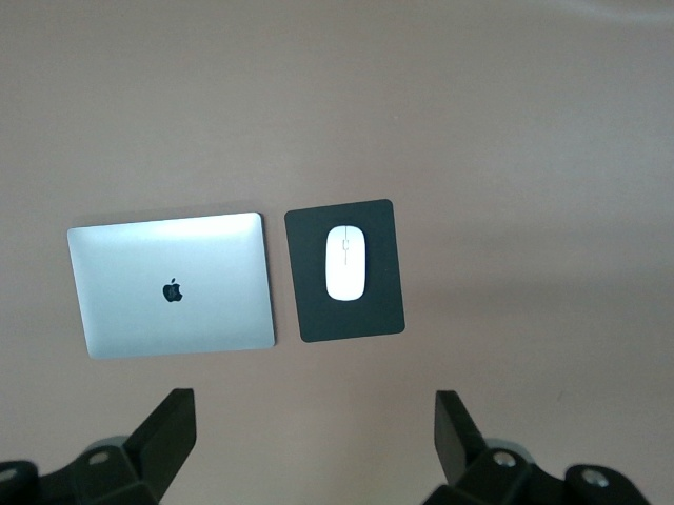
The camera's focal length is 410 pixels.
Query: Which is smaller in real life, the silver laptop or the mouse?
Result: the mouse
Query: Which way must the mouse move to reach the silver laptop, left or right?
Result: left
